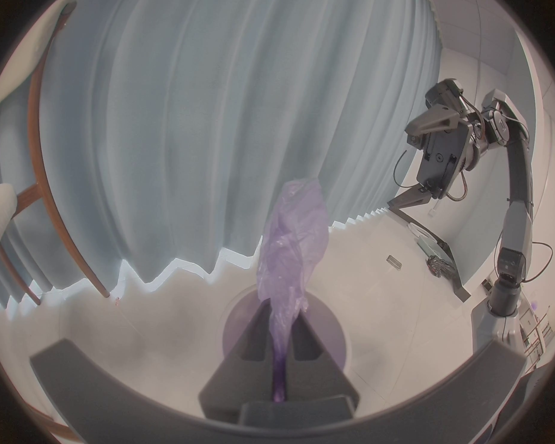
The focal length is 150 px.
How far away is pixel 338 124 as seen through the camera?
54.7cm

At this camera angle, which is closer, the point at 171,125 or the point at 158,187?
the point at 171,125

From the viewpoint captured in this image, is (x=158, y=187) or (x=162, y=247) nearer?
(x=158, y=187)

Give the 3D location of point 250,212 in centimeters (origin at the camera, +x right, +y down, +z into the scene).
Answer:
(-8.8, -3.0, 50.9)

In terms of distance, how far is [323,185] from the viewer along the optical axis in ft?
2.342

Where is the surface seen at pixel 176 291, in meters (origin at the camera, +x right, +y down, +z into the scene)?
(-0.330, 0.228, 0.427)

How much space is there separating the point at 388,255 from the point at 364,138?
81.5 centimetres

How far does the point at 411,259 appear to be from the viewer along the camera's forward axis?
3.272ft

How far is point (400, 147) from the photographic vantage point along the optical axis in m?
1.049

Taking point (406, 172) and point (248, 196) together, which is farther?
point (406, 172)

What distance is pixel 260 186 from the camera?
1.497ft

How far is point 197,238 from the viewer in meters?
0.429

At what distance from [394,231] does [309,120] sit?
4.905 ft

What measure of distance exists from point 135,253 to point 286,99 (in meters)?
0.562

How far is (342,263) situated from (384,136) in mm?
826

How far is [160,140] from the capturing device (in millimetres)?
279

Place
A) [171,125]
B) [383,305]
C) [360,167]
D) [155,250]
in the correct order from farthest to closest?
[360,167]
[383,305]
[155,250]
[171,125]

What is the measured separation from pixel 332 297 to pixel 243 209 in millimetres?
496

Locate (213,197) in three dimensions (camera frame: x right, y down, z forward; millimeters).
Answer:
(-152, -58, 350)

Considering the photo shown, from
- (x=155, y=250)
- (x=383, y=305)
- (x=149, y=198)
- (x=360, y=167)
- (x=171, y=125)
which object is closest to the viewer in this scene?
(x=171, y=125)

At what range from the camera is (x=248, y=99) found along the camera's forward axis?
1.107 feet

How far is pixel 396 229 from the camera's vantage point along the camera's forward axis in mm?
1421

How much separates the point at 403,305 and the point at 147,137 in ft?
3.811
